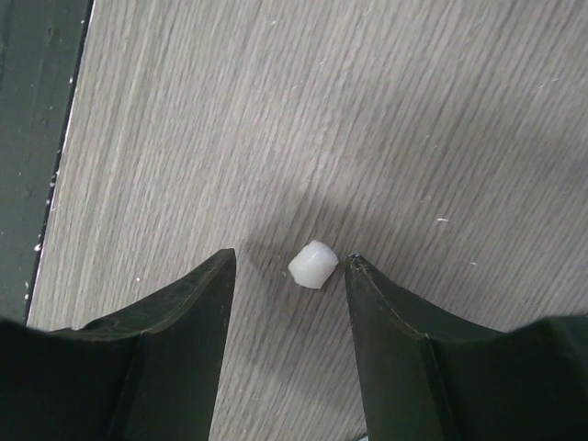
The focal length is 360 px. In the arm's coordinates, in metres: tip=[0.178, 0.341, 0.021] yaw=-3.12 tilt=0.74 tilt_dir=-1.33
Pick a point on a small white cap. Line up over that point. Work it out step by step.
Small white cap: at (315, 262)
Spot straight below the gripper: (290, 261)
Offset right in the image ≈ 0.012 m
Offset up in the image ≈ 0.002 m
Image right, in the arm's axes = (cos(yaw), sin(yaw)) = (cos(-3.12), sin(-3.12)) = (-1.000, -0.022)
Image up, in the arm's axes = (-sin(yaw), cos(yaw)) = (0.022, -1.000)
Move = offset right × image right + offset up × image up = 0.012 × (-1.000, -0.022) + 0.002 × (0.022, -1.000) = (-0.012, -0.002) m
New position = tip + move = (0.178, 0.341) + (-0.012, -0.002) = (0.166, 0.339) m
Distance to move = √((-0.012)² + (-0.002)²) = 0.012 m
Lined up already (within 0.02 m)? 0.012 < 0.02, so yes
